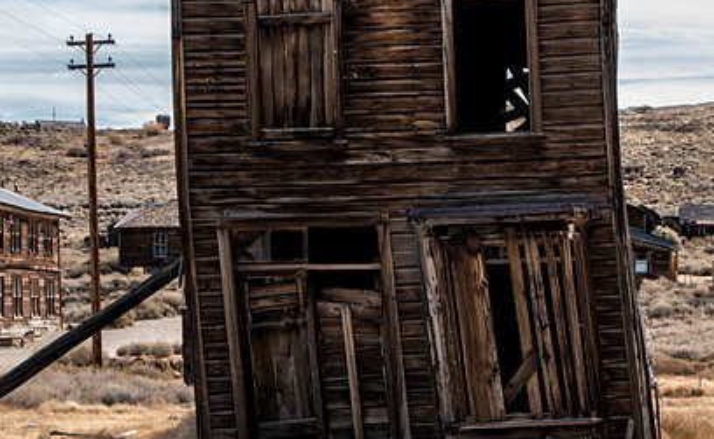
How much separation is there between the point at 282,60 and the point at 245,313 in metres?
2.80

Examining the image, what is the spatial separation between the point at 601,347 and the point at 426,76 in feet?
11.2

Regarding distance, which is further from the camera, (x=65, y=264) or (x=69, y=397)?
(x=65, y=264)

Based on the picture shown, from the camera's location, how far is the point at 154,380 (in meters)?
29.1

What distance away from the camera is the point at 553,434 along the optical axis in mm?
15575

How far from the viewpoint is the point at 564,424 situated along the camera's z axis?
50.6 ft

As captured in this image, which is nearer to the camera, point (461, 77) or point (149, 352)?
point (461, 77)

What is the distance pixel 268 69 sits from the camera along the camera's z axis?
16150 mm

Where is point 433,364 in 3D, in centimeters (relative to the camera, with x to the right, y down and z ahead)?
(80, 150, 1561)

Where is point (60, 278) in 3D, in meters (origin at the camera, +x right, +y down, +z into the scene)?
(-9.96, 1.97, 52.04)

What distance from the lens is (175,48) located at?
1621 cm

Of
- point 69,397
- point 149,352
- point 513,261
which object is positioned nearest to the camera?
point 513,261

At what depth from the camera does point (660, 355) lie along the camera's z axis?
1320 inches

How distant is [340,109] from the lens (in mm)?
15945

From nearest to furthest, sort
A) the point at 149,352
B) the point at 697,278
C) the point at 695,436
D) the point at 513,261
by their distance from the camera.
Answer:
the point at 513,261 < the point at 695,436 < the point at 149,352 < the point at 697,278

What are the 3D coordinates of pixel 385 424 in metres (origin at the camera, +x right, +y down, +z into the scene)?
(0.32, 2.19, 16.18)

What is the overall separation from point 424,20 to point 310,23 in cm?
122

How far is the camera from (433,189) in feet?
52.1

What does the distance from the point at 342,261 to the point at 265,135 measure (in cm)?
229

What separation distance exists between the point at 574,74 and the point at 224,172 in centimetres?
391

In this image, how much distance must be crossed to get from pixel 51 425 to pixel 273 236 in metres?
5.83

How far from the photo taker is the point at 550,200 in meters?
15.5

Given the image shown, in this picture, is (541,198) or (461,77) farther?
(461,77)
